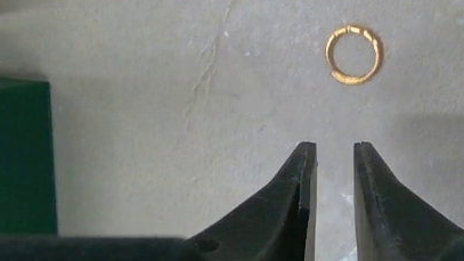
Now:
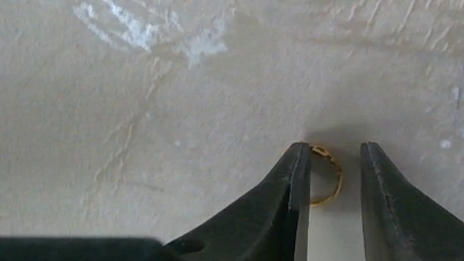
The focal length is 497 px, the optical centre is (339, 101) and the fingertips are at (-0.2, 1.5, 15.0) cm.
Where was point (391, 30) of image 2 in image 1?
out of view
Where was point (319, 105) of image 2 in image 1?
[350, 3]
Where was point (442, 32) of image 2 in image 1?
out of view
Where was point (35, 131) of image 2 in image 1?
[153, 59]
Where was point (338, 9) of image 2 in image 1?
out of view
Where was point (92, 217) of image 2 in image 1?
[192, 126]
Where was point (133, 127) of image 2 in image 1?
[216, 44]
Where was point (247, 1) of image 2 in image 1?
out of view
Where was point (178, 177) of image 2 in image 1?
[250, 83]
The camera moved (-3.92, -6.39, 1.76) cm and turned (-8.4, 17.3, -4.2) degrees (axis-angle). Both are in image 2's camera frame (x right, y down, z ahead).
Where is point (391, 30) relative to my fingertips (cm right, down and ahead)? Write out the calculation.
Same point in image 1: out of view, so can't triangulate
Depth: about 14.2 cm
Right of the camera = (x - centre x) * depth / focal length = (391 - 339) * 14.2 / 497 = 1.5 cm
Down from the camera = (y - centre y) * depth / focal length = (30 - 101) * 14.2 / 497 = -2.0 cm
From the fingertips = (right, down, depth) - fingertips = (1.5, -2.0, 14.2) - (-0.2, 1.5, 15.0) = (1.7, -3.5, -0.8) cm
If I closed now, would that point be between the fingertips? no
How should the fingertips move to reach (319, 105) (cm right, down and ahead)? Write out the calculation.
Same point in image 1: (350, 3)
Lens distortion: small
With the camera's turn undone = (350, 3) rotated by (8.4, -17.3, 4.2) degrees = (204, -86)
Disparity in y = -86 - 105 = -191 px
Pixels from centre = -86 - 101 = -187 px
Depth = (focal length * move down - pixels from centre * move ahead) / disparity = (497 * (-6.39) - (-187) * 1.76) / (-191) = (-3175.83 - (-329.12)) / (-191) = -2846.71 / (-191) = 14.9 cm
Right of the camera = (x - centre x) * depth / focal length = (319 - 339) * 14.9 / 497 = -0.6 cm
Down from the camera = (y - centre y) * depth / focal length = (105 - 101) * 14.9 / 497 = 0.1 cm
From the fingertips = (right, down, depth) - fingertips = (-0.6, 0.1, 14.9) - (-0.2, 1.5, 15.0) = (-0.4, -1.4, -0.1) cm
If I closed now, would that point be between the fingertips? maybe
